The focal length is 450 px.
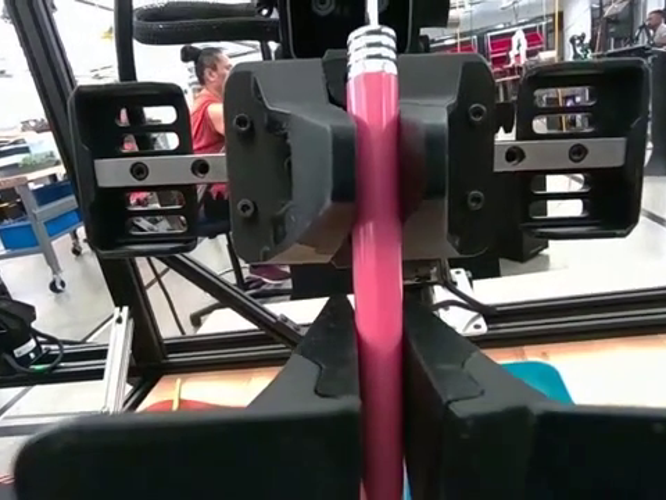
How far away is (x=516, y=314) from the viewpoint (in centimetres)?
56.5

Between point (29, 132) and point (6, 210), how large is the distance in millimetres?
800

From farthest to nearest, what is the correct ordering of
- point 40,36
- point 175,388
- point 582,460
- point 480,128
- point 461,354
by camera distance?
point 175,388, point 40,36, point 480,128, point 461,354, point 582,460

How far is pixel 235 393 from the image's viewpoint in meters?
0.548

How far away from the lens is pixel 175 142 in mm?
160

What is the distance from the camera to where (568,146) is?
150 millimetres

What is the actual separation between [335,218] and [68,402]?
2.688 metres

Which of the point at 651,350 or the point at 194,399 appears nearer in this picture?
the point at 651,350

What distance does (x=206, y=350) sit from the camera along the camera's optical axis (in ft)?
2.115

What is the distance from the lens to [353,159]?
0.259 ft

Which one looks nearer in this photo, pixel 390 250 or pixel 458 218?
pixel 390 250

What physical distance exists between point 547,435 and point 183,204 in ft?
0.480

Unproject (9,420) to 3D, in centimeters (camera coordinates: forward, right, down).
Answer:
(219.6, -162.9, 85.5)

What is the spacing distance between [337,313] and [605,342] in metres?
0.518

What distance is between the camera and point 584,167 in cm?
15.2

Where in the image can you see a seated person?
(211,96)

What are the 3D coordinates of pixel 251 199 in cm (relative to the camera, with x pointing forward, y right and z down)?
(13.4, -2.4, -1.5)

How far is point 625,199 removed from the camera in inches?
6.10
